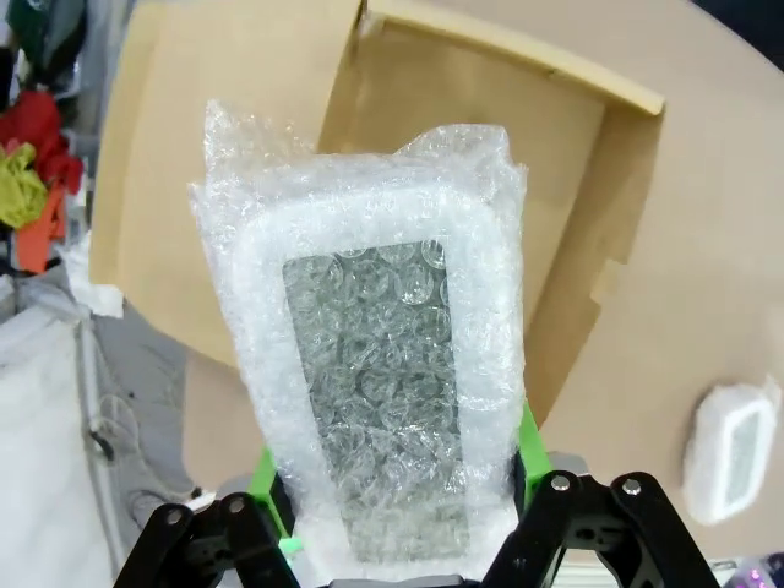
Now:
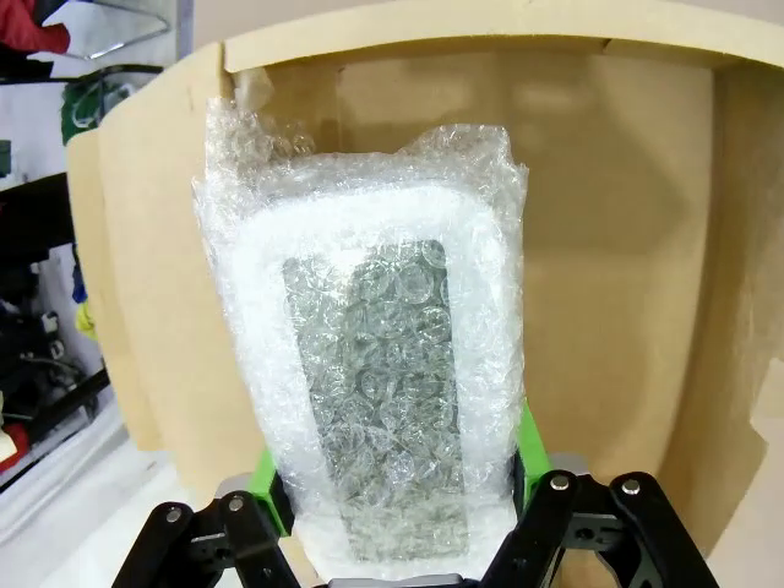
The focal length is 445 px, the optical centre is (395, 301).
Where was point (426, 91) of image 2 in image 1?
[433, 67]
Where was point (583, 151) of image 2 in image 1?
[513, 132]
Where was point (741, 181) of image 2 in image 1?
[603, 174]
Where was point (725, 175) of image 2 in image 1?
[594, 171]
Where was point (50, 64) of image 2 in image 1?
out of view
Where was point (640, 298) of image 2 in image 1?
[523, 230]
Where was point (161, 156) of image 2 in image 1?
[276, 37]
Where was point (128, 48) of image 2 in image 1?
out of view
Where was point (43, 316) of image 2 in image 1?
out of view
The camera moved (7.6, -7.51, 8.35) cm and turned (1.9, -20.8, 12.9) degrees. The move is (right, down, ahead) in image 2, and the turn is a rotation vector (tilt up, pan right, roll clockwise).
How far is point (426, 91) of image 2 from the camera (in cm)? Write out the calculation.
In image 1: (433, 67)
Lens distortion: too large to triangulate
Depth by eye ≈ 18.5 cm
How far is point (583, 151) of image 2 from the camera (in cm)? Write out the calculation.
In image 1: (513, 132)
Lens distortion: too large to triangulate
Depth by eye ≈ 17.6 cm
